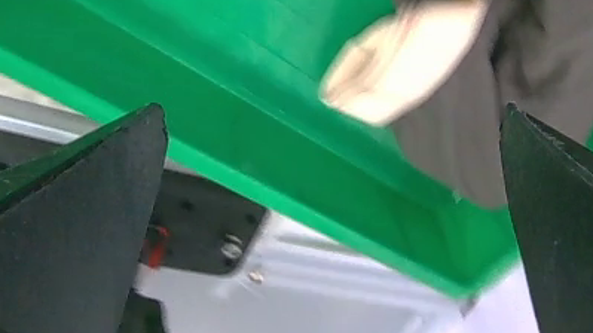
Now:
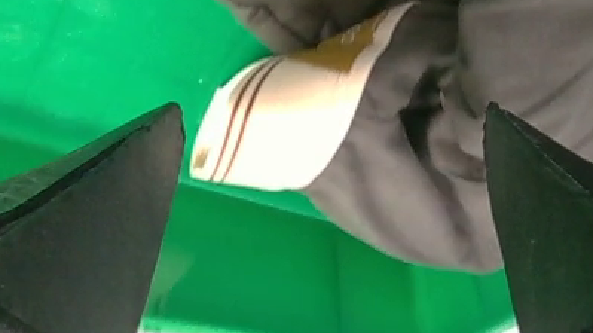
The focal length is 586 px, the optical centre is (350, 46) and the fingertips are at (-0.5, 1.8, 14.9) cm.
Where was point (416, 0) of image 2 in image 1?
out of view
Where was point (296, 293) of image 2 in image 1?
[375, 214]
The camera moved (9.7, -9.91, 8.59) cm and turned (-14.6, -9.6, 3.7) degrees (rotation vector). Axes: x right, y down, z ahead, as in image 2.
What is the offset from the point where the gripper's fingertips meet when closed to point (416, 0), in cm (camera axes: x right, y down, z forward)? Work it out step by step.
In image 1: out of view, so can't triangulate
Estimated depth ~ 16.8 cm
Right of the camera = (x - centre x) * depth / focal length = (416 - 350) * 16.8 / 586 = 1.9 cm
Down from the camera = (y - centre y) * depth / focal length = (0 - 46) * 16.8 / 586 = -1.3 cm
Offset = (right, down, depth) - fingertips = (1.9, -1.3, 16.8) - (-0.5, 1.8, 14.9) = (2.4, -3.1, 1.9) cm
Between the fingers? no
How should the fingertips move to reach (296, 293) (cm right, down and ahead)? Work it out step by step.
In image 1: (375, 214)
Lens distortion: small
Without the rotation = (375, 214) rotated by (14.6, 9.6, -3.7) degrees = (478, 57)
Disparity in y = 57 - 293 = -236 px
Pixels from centre = 57 - 46 = 11 px
Depth = (focal length * move down - pixels from centre * move ahead) / disparity = (586 * (-9.91) - 11 * 8.59) / (-236) = (-5807.26 - 94.49) / (-236) = -5901.75 / (-236) = 25.0 cm
Right of the camera = (x - centre x) * depth / focal length = (296 - 350) * 25.0 / 586 = -2.3 cm
Down from the camera = (y - centre y) * depth / focal length = (293 - 46) * 25.0 / 586 = 10.5 cm
Offset = (right, down, depth) - fingertips = (-2.3, 10.5, 25.0) - (-0.5, 1.8, 14.9) = (-1.8, 8.7, 10.1) cm
Between the fingers? no
